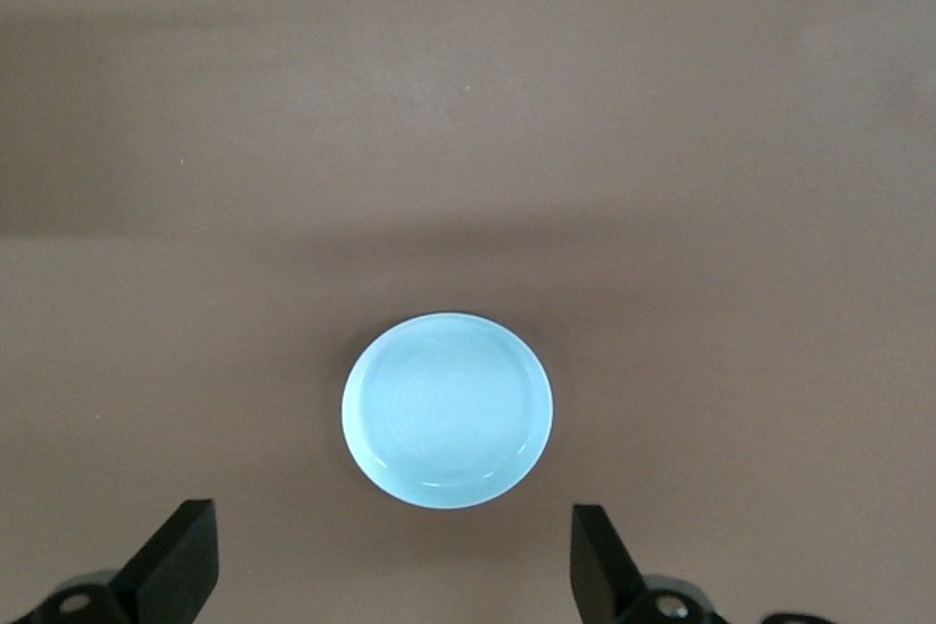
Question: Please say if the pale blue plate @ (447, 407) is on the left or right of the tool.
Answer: right

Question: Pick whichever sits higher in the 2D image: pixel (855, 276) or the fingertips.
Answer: pixel (855, 276)

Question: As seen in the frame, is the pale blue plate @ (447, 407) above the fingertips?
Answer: yes

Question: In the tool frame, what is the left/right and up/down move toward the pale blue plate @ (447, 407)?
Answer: right: 0.021 m, then down: 0.081 m

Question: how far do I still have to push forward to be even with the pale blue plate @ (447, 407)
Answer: 0.373 m

